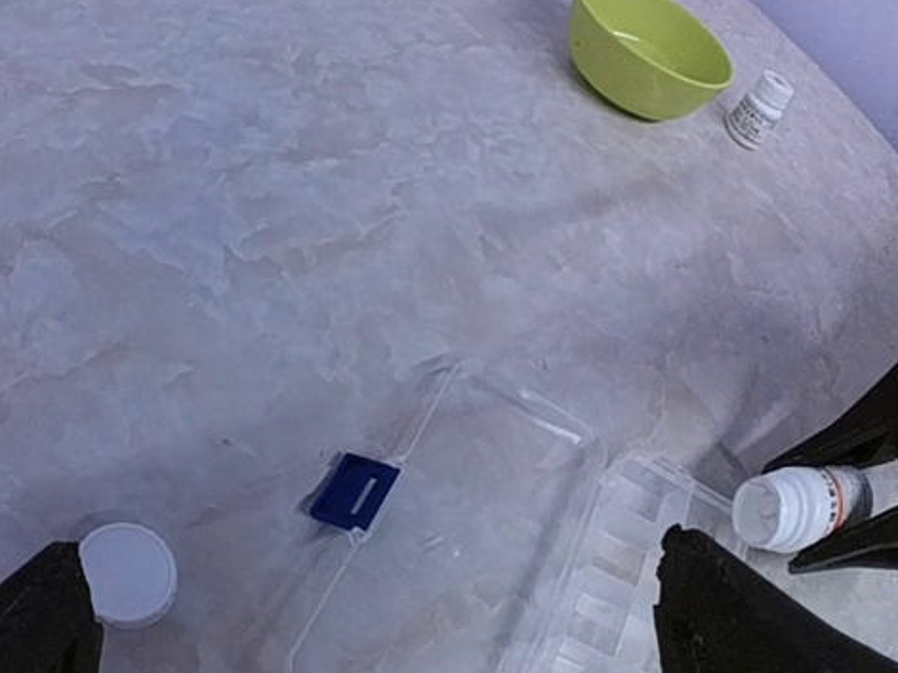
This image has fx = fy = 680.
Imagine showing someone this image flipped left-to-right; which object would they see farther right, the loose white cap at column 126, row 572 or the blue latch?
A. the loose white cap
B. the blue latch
A
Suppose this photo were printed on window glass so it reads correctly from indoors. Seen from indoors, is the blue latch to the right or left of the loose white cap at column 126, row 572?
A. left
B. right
B
